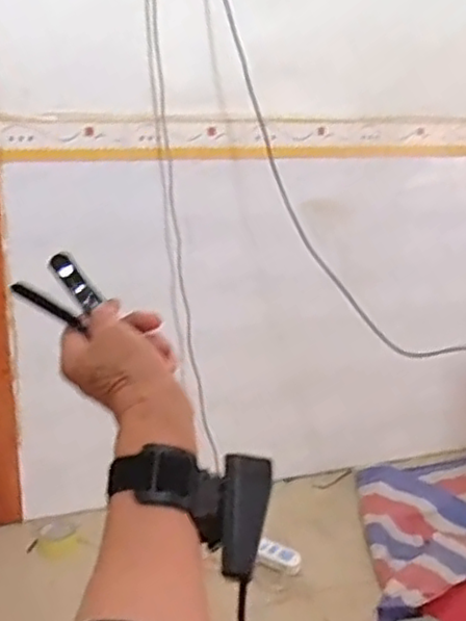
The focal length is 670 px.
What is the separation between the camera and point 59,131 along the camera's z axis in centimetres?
158.2

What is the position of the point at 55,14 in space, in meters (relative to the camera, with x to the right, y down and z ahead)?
(-0.423, -0.706, 1.563)

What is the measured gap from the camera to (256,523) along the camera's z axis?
406mm

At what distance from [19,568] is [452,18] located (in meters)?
2.202

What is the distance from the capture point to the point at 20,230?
1.625m

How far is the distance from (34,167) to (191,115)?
409 millimetres

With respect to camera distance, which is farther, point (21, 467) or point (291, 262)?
point (291, 262)

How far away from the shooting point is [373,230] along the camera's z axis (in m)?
2.402

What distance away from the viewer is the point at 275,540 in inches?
65.29

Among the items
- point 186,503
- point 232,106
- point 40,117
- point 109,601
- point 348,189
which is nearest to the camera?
point 109,601

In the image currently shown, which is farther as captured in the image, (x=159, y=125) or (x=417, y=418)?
(x=417, y=418)

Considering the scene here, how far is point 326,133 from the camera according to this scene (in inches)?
71.47

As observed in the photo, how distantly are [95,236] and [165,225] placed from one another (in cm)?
18.7

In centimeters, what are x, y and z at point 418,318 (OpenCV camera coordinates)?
(66.3, 2.8, 240.4)

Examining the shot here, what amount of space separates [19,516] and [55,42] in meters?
1.217

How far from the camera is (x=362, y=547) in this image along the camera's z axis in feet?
5.599

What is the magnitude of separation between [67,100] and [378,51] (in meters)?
1.255

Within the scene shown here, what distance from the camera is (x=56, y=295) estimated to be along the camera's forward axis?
1736 mm

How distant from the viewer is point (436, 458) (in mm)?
1945

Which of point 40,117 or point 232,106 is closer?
point 40,117

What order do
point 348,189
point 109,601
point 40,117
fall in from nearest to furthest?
point 109,601
point 40,117
point 348,189

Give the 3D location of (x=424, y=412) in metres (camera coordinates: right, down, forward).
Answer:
(0.688, 0.364, 2.427)

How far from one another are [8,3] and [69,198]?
0.463m
